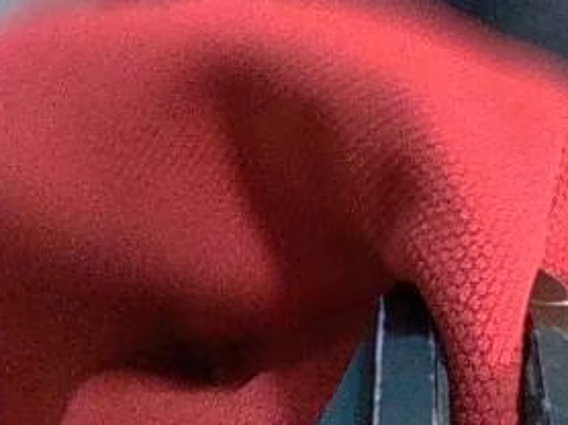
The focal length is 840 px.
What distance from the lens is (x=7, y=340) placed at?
0.125 m

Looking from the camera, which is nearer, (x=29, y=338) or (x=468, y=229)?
(x=468, y=229)

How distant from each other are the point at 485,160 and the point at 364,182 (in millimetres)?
13

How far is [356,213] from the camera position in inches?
3.66

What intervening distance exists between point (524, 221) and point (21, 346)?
0.076 metres

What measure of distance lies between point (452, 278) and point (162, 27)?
0.179ft

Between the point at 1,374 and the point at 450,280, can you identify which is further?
the point at 1,374

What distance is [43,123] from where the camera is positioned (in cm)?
11.6

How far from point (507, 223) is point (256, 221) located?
3.6 centimetres

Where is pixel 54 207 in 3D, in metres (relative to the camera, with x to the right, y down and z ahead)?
(-0.029, -0.001, 0.113)

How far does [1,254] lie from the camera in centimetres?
11.9

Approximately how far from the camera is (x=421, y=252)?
8.0 centimetres

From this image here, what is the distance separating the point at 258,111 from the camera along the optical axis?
0.101 meters

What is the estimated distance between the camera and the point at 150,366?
0.401ft

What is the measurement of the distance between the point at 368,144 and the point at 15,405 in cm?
7.1

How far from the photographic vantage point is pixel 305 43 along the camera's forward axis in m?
0.098

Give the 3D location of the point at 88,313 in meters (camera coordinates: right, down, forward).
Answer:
(-0.026, 0.014, 0.119)

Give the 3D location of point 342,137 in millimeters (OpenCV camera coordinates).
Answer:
(6, -8, 91)

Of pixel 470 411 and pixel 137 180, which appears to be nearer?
pixel 470 411

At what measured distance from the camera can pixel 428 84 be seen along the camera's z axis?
3.52 inches
